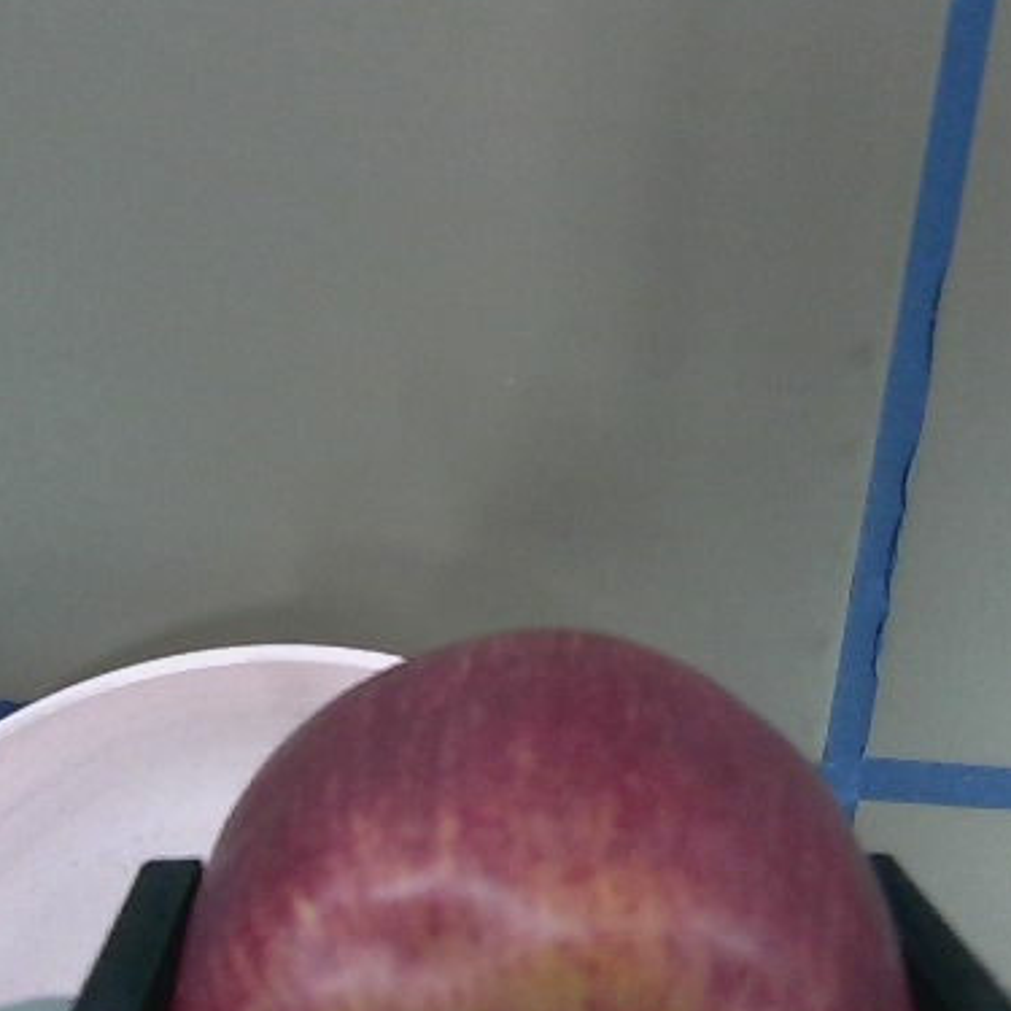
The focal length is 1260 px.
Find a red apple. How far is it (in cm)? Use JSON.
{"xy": [543, 974], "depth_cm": 10.1}
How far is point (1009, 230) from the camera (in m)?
0.266
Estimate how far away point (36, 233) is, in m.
0.240
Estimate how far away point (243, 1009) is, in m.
0.106
